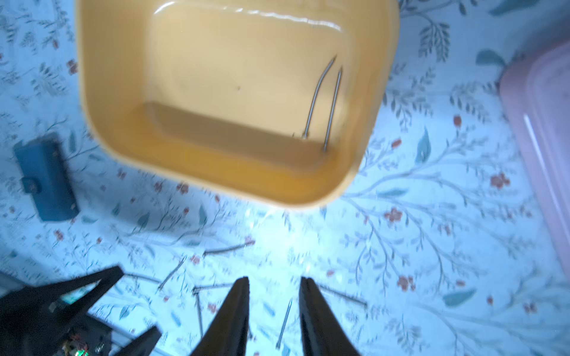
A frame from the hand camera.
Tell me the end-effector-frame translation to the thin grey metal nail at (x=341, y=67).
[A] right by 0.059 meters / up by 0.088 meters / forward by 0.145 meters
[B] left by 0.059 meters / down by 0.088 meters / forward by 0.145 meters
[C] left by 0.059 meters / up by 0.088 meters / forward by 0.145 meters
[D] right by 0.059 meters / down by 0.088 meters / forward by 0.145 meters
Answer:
[A]
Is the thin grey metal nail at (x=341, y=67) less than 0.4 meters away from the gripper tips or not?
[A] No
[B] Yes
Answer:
[B]
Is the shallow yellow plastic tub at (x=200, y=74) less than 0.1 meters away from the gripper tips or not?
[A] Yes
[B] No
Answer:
[B]
